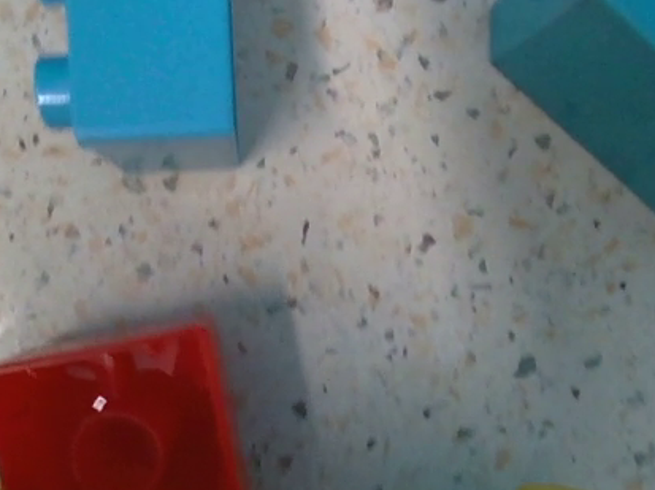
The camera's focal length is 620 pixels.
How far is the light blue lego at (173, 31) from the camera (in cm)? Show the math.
True span: about 1.9 cm
Edges: (69, 36), (232, 29)
Span in the image = sqrt((232 - 69)^2 + (36 - 29)^2) = 163 px
Distance = focal length * true span / span in the image = 620 * 1.9 / 163 = 7.2 cm
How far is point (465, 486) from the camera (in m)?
0.11
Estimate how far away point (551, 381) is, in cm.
10.8
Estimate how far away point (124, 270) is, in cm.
10.4
